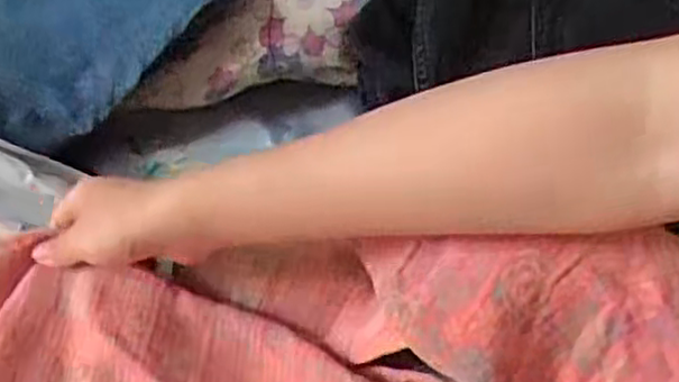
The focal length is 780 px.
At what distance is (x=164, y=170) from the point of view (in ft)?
1.90

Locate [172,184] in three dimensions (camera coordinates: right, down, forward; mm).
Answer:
(-85, -3, 393)

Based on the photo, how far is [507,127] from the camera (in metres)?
0.30

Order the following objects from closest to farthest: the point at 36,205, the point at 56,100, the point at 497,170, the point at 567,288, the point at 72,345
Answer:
the point at 497,170 → the point at 567,288 → the point at 72,345 → the point at 36,205 → the point at 56,100

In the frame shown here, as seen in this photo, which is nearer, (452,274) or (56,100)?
(452,274)

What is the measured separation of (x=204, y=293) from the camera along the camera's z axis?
1.477 feet

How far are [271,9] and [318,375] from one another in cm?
27.1

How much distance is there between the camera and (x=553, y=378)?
374 millimetres

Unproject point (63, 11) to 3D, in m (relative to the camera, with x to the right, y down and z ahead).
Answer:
(-0.209, -0.135, 0.579)

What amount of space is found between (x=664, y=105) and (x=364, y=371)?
8.60 inches

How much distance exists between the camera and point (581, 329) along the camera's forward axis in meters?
0.36

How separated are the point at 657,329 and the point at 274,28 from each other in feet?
1.07

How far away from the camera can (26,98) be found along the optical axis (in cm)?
57.2

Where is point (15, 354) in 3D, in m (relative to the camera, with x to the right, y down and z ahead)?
(-0.174, 0.087, 0.417)

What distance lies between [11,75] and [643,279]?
0.45m

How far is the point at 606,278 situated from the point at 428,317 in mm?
81

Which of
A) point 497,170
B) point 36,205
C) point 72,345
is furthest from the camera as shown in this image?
point 36,205

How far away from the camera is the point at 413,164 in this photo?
1.030 feet

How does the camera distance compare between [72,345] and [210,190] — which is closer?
[210,190]

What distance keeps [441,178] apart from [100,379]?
8.62 inches

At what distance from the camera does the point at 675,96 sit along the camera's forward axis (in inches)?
10.85

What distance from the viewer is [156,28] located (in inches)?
22.08

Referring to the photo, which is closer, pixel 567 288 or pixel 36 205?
pixel 567 288
